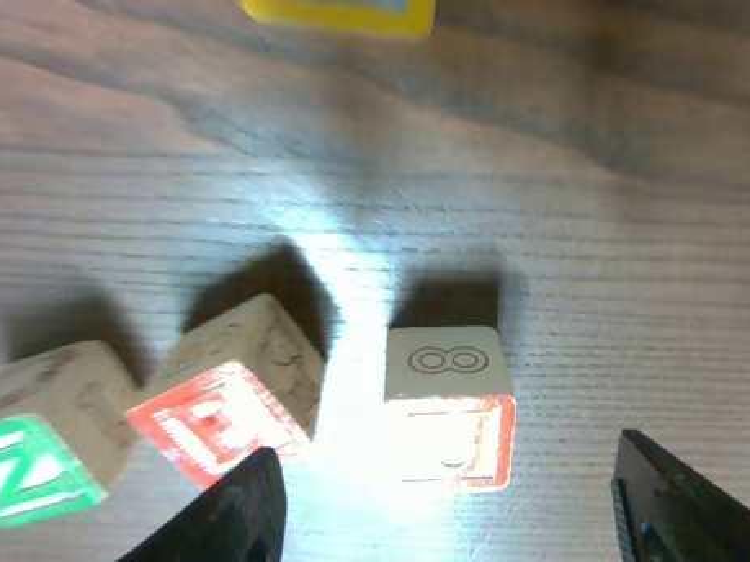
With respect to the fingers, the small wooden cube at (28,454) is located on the left.
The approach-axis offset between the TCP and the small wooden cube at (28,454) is 2.0 centimetres.
